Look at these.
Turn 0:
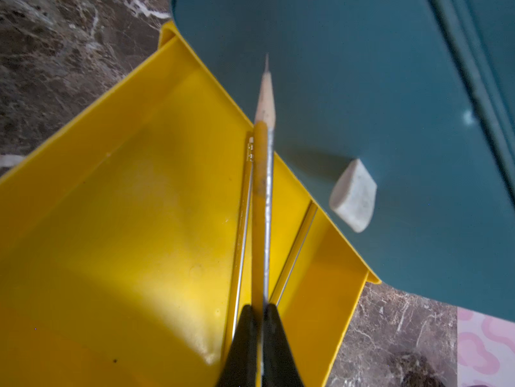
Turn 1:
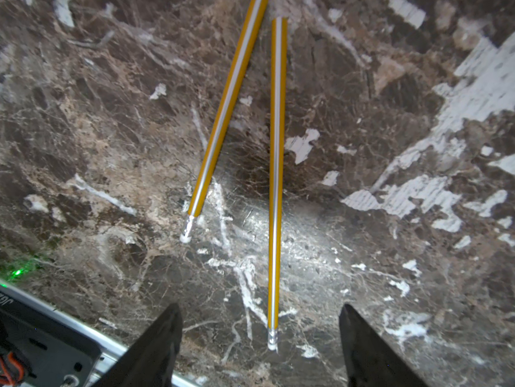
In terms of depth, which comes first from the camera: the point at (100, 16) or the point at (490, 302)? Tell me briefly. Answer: That would be the point at (100, 16).
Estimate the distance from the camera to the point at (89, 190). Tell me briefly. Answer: Roughly 0.138 m.
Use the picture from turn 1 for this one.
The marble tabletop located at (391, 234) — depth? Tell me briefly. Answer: It's roughly 0.127 m from the lens.
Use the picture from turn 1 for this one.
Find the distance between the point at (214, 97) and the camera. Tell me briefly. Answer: 0.113 m, roughly.
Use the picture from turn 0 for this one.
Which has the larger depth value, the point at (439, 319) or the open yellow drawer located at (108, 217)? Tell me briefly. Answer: The point at (439, 319) is the more distant one.
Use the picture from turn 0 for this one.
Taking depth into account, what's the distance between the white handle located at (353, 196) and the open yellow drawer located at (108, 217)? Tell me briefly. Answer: About 0.141 m apart.
